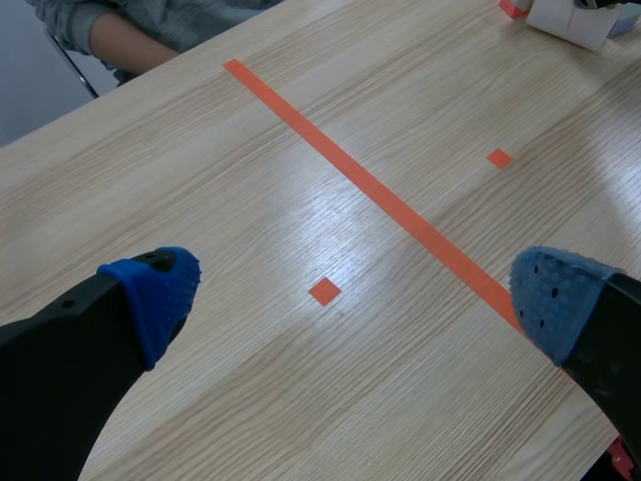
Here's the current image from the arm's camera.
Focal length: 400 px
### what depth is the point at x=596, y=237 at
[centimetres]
Depth: 32.4 centimetres.

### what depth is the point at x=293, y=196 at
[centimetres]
Depth: 37.6 centimetres.

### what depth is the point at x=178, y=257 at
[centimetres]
Depth: 9.9 centimetres.

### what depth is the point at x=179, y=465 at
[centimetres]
Depth: 27.6 centimetres.

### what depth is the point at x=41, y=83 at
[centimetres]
Depth: 76.4 centimetres.

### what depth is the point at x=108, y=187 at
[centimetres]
Depth: 40.7 centimetres.

